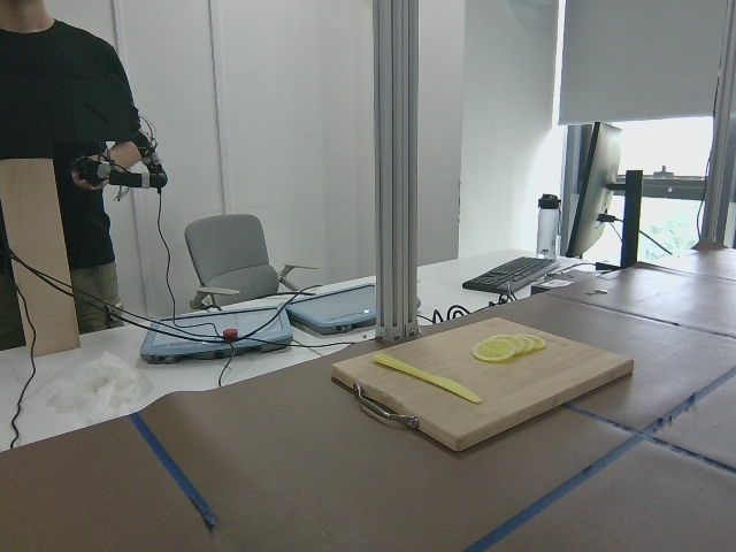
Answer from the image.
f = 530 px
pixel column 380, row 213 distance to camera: 78 cm
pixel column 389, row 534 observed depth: 43 cm
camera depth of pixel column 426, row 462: 52 cm
